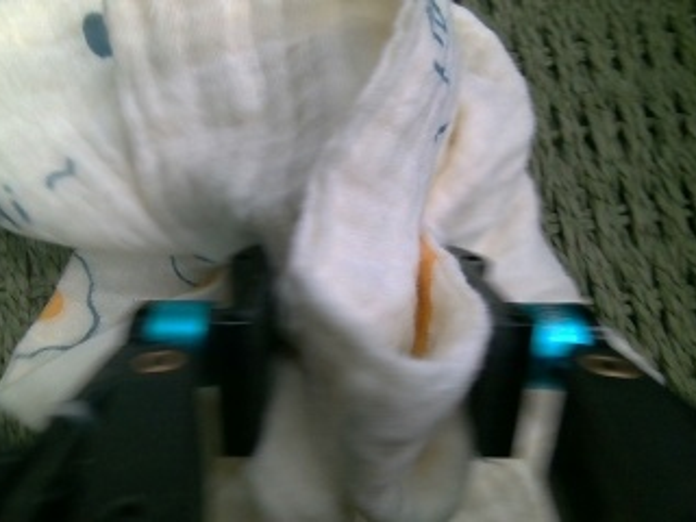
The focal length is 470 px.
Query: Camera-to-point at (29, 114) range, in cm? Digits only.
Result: 9.4
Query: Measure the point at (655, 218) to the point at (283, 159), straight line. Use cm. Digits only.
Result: 11.0
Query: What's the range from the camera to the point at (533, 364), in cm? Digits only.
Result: 7.9
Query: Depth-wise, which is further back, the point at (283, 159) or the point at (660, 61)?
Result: point at (660, 61)
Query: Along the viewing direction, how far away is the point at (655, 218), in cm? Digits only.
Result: 14.4
